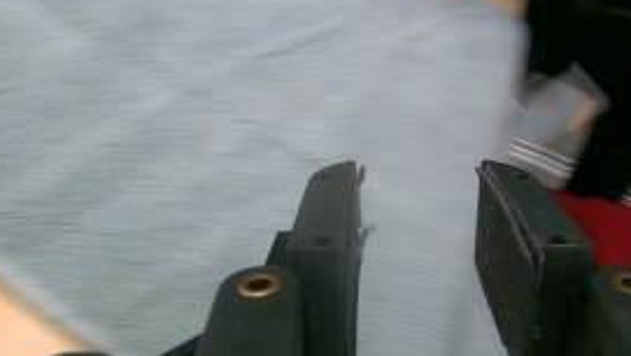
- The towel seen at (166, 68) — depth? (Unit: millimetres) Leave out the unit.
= 237
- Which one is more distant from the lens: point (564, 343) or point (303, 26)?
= point (303, 26)
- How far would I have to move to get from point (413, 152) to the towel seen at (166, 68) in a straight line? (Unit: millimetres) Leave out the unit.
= 121
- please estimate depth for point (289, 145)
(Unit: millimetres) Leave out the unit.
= 225
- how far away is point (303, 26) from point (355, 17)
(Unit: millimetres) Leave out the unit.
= 39
